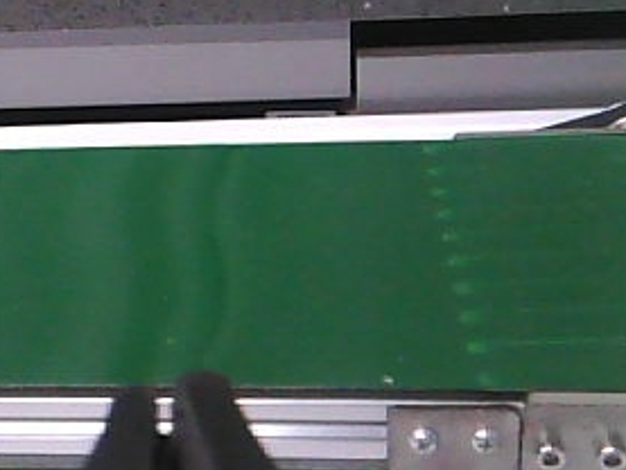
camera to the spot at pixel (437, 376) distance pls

30.7 cm

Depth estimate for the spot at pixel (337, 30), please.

59.2 cm

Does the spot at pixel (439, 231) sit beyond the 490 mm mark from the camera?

no

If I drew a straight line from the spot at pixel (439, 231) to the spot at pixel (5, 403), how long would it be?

15.0 cm

